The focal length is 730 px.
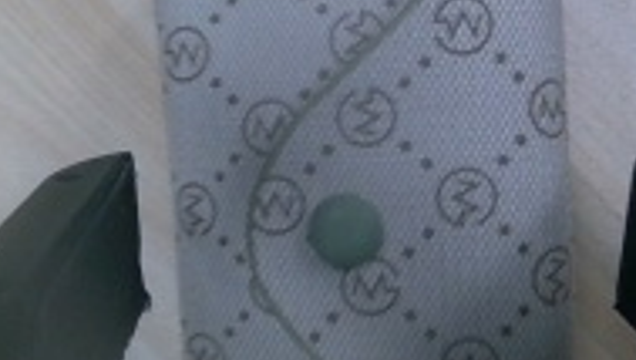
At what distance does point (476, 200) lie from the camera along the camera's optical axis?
104 mm

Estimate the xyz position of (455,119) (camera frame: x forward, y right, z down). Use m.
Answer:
(0.103, 0.019, -0.009)

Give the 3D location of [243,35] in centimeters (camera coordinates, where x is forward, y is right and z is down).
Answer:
(11.1, -1.1, -2.2)

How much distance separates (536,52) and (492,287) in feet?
0.112

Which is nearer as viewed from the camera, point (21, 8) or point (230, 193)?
point (230, 193)

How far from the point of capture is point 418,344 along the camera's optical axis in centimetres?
10.6

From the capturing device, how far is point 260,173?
0.106 metres

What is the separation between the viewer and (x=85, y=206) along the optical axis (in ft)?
0.277

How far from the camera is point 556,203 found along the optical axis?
4.20 inches

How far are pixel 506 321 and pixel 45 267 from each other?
0.211 ft

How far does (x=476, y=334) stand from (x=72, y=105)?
3.36 inches

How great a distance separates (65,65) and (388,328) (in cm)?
7.9

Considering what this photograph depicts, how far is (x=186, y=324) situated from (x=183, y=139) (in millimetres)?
31

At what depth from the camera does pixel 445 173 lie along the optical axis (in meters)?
0.104

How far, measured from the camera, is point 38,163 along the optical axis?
0.141 meters

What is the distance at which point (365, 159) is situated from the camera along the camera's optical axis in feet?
0.343

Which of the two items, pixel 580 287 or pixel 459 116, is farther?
pixel 580 287

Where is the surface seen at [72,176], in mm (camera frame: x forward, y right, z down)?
(93, -31, 0)

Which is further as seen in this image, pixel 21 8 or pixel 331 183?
pixel 21 8

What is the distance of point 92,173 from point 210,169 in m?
0.023

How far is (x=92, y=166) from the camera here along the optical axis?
0.331 ft
